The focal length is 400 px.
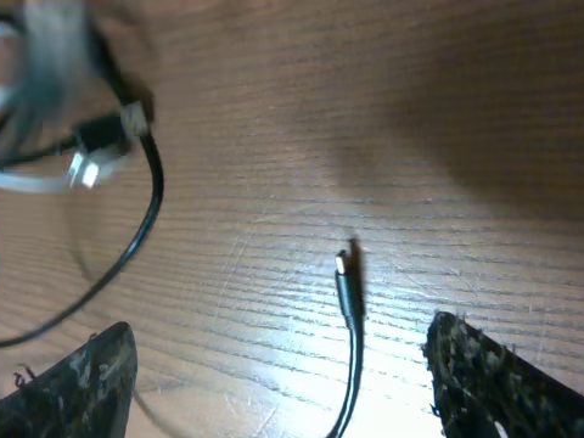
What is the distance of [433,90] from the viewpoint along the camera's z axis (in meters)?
0.14

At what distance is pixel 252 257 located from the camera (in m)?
0.18

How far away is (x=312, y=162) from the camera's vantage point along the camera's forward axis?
0.16m

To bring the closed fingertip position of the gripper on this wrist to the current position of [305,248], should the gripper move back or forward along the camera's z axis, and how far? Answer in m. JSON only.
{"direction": "forward", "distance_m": 0.072}

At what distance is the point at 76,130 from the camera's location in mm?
185

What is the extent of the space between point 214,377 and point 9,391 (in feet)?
0.58

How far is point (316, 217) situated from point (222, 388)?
9.9 centimetres

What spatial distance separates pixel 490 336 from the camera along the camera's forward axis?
0.473 ft

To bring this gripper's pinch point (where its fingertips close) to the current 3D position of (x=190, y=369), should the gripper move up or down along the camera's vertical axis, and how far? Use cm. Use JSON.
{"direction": "down", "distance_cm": 4.2}

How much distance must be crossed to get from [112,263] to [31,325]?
0.09 meters

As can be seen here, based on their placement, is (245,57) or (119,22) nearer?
(245,57)

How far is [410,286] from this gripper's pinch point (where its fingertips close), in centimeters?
7.7

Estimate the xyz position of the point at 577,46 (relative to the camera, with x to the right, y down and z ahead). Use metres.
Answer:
(0.088, -0.053, 0.125)

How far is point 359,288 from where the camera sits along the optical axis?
0.16m

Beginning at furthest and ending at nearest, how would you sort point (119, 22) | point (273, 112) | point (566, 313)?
point (119, 22), point (273, 112), point (566, 313)

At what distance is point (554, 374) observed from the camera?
13.8 centimetres

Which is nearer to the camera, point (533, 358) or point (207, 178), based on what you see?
point (533, 358)

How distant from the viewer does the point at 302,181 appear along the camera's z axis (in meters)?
0.16

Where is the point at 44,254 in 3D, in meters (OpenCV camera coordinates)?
(-0.149, 0.022, 0.230)

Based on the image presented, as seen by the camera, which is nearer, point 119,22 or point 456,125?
point 456,125

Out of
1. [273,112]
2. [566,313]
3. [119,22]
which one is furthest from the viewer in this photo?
[119,22]

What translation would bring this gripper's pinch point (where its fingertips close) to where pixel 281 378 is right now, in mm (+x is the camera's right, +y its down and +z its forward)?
(0, 38, 83)

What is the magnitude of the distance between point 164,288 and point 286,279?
0.223 ft

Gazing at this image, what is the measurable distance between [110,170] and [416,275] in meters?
0.16

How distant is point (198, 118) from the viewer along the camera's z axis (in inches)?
7.02

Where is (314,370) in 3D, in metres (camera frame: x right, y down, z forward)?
(0.010, 0.066, 0.172)

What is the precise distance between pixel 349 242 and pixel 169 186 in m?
0.09
